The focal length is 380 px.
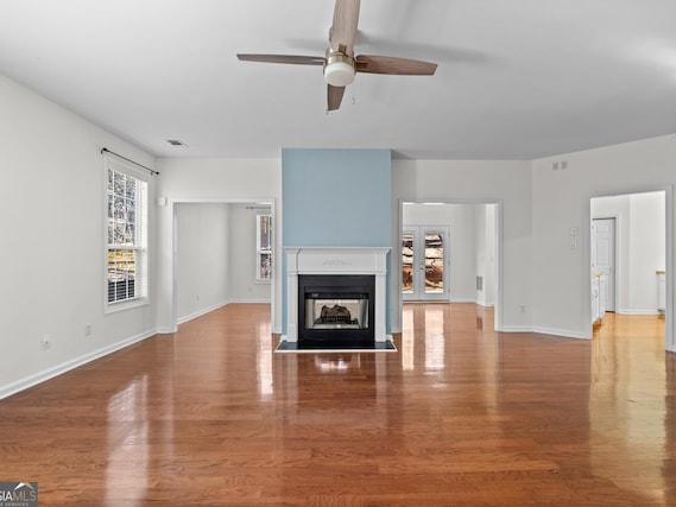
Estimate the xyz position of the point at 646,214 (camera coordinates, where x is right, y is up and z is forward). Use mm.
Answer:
(5768, 731, 7083)

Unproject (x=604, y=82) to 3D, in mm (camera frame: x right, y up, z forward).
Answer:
(2200, 1413, 3139)

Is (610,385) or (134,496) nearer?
(134,496)

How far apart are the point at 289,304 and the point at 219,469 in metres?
2.98

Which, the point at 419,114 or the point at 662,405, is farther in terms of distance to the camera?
the point at 419,114

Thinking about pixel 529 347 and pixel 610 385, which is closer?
pixel 610 385

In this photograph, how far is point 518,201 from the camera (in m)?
5.72

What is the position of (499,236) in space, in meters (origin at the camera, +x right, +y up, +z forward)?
(2.43, 0.25, 5.73)

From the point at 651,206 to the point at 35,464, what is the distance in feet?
30.2

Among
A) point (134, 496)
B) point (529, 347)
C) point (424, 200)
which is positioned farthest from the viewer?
point (424, 200)

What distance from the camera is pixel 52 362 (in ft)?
11.9

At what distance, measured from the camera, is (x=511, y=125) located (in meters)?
4.18

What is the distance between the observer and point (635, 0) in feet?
7.04

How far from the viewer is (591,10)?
87.5 inches

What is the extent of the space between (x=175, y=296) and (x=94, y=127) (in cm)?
252

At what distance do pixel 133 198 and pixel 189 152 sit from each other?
963 millimetres

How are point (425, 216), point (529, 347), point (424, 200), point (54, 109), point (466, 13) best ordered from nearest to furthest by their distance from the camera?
1. point (466, 13)
2. point (54, 109)
3. point (529, 347)
4. point (424, 200)
5. point (425, 216)

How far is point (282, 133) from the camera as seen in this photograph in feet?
14.7

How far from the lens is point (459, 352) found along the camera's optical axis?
177 inches

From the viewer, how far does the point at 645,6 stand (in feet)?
7.21

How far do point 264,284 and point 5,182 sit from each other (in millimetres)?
6031

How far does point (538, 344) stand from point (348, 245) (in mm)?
2743

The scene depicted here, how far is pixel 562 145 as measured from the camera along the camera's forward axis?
4.94 meters
